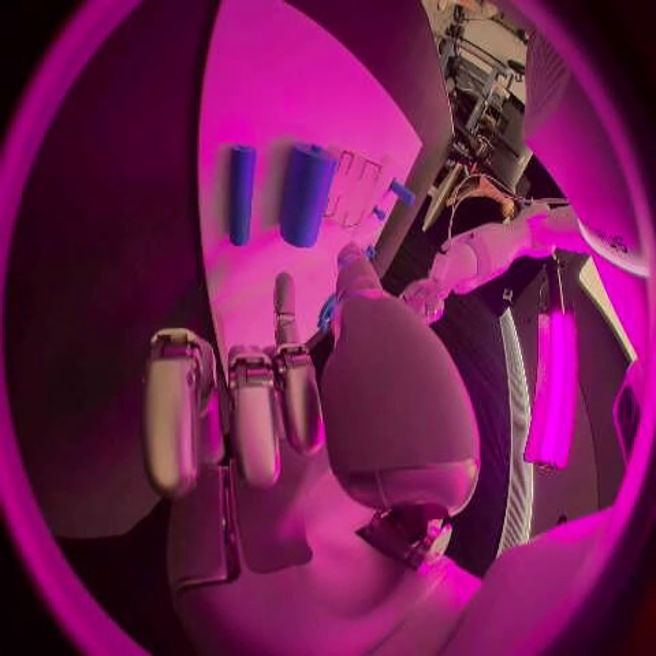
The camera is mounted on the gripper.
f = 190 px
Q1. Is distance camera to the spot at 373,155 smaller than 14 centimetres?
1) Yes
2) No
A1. 2)

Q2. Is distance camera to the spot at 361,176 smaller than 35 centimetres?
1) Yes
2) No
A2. 1)

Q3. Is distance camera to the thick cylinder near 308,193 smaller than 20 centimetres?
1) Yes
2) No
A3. 1)

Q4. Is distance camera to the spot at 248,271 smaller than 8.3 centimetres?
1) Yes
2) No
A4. 2)

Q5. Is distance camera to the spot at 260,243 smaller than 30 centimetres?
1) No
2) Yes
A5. 2)

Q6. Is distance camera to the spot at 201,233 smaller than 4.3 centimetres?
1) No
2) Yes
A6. 1)

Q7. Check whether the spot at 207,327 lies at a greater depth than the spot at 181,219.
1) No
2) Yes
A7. 2)

